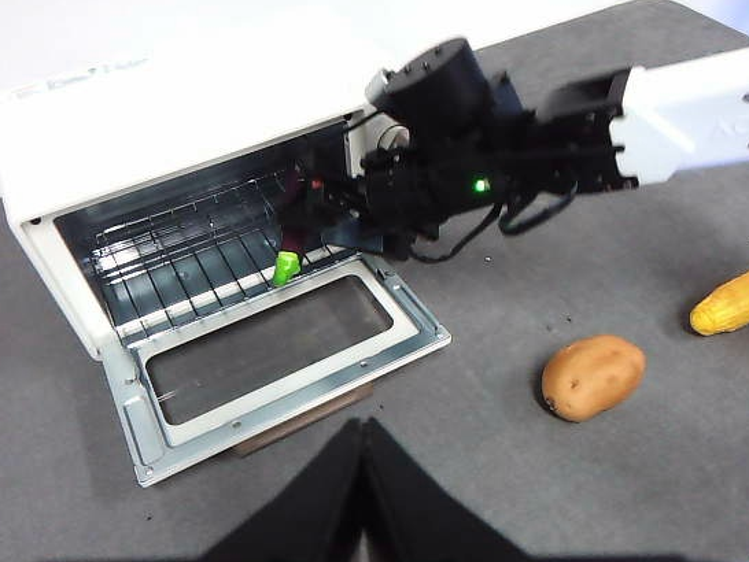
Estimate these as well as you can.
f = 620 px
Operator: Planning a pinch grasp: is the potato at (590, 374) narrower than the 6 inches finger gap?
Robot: Yes.
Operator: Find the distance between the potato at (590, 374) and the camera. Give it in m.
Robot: I'd say 0.521 metres.
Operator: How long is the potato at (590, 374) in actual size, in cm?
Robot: It's about 9.2 centimetres long.
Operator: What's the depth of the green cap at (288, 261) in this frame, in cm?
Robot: Estimated at 56.1 centimetres.
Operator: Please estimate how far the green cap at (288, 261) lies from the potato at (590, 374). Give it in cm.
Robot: Straight line: 27.8 centimetres.
